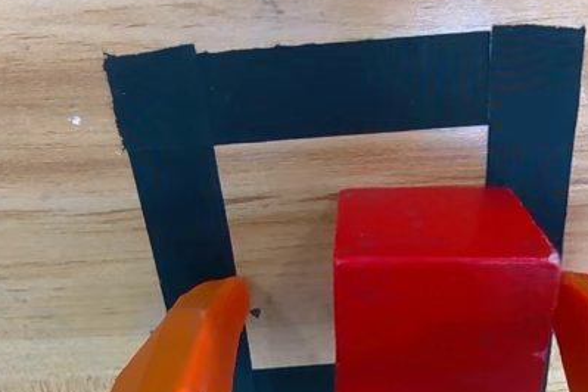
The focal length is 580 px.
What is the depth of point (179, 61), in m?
0.124
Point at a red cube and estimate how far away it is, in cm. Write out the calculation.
Position in the image: (447, 271)
Edges: (335, 310), (551, 310)
Size in pixels = 551 − 335 = 216 px
True size ≈ 3.8 cm
Distance from the camera = focal length × true size ÷ size in pixels = 580 × 3.8 ÷ 216 = 10.2 cm
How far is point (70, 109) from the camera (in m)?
0.128
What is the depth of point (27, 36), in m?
0.121
